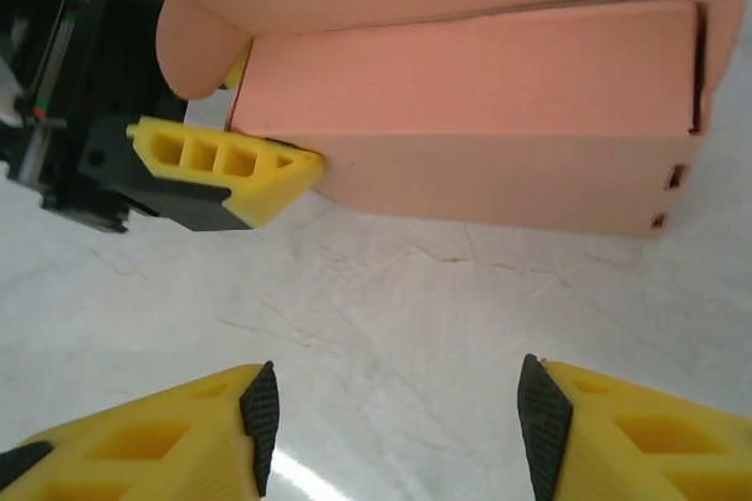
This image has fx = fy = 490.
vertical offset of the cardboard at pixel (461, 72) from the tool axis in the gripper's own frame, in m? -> Go 0.043 m up.
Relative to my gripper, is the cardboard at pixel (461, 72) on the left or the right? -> Easy: right.
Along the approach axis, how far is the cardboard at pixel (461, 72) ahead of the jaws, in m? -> About 0.082 m along the axis.
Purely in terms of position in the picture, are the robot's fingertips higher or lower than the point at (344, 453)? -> The robot's fingertips are higher in the picture.
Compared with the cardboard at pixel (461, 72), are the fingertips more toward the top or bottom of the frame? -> The fingertips are nearer the bottom of the frame than the cardboard at pixel (461, 72).
